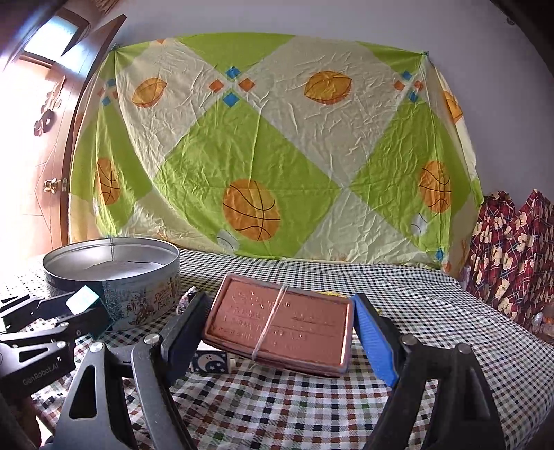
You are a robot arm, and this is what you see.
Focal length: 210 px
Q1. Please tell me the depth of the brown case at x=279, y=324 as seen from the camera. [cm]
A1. 9.7

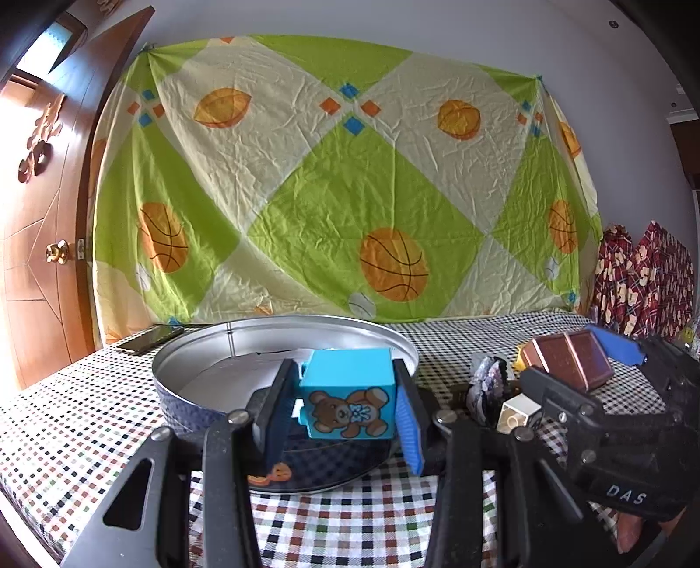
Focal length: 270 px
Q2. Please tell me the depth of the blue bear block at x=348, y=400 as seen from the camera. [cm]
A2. 10.0

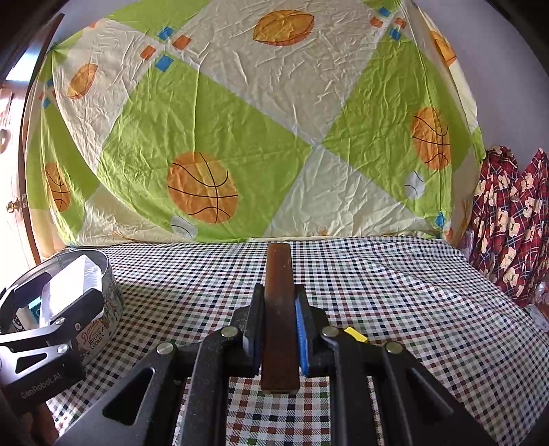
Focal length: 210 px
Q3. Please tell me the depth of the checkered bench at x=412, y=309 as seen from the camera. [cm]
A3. 23.6

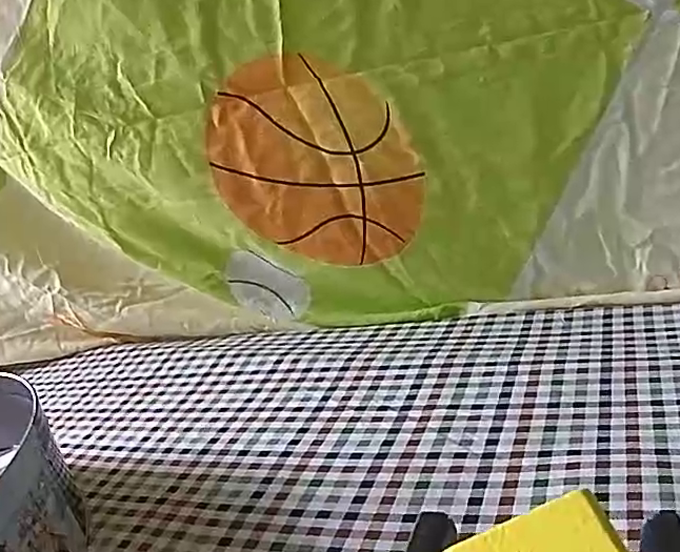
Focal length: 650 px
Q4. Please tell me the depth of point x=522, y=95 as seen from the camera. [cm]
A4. 39.4

